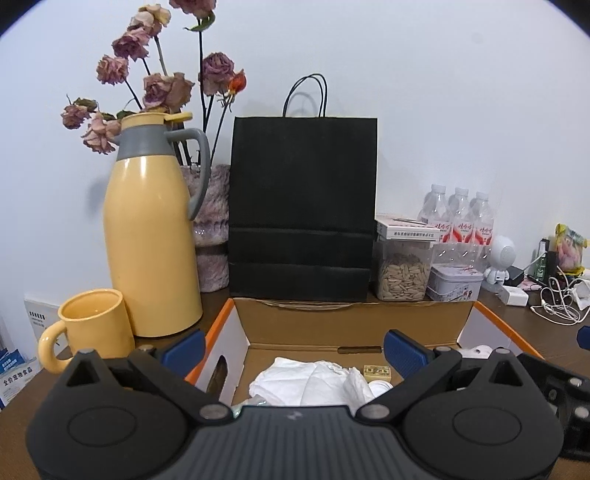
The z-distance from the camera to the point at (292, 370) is 235 mm.
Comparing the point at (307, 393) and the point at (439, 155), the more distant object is the point at (439, 155).
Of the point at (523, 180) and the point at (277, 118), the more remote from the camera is the point at (523, 180).
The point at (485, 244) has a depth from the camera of 513 mm.
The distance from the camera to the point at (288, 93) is 493 mm.
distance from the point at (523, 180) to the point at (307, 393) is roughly 741 mm
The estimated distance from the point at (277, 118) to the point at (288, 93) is 126 mm.
